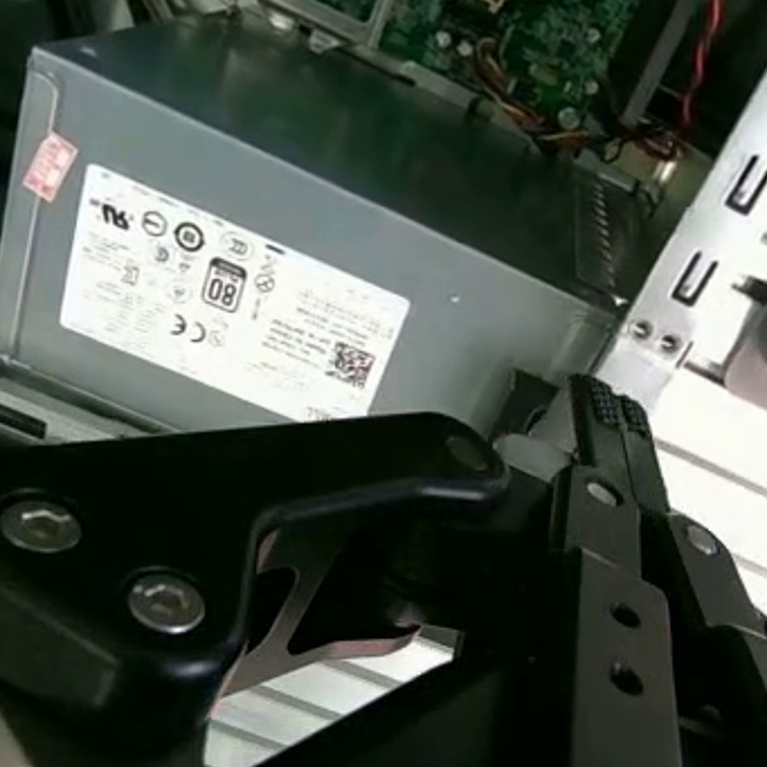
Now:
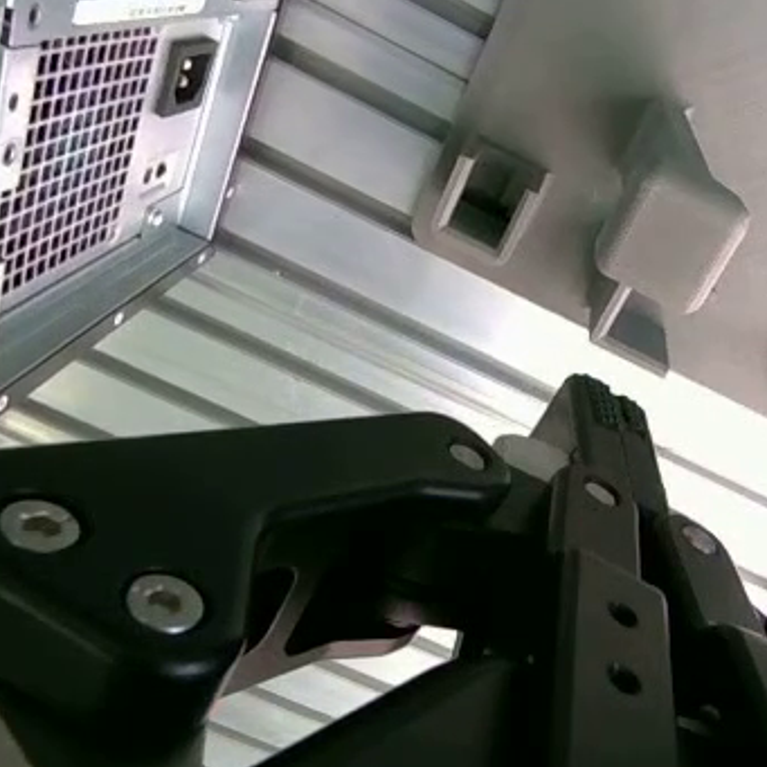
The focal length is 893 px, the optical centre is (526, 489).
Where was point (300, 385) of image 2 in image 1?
hidden
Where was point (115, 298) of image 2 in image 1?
hidden
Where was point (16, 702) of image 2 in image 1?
on the gripper
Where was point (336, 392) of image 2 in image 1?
hidden
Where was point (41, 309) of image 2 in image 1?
hidden
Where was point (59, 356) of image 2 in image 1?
hidden
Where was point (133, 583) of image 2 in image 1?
on the gripper
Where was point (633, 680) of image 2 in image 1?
on the gripper
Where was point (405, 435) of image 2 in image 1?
on the gripper
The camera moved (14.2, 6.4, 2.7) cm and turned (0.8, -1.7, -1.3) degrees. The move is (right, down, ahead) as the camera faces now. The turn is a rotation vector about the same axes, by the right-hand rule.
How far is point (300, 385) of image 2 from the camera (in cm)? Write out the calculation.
Same point in image 1: hidden, so can't triangulate
Depth ≈ 40.0 cm
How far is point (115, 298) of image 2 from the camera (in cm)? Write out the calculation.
Same point in image 1: hidden, so can't triangulate
Depth ≈ 29.4 cm
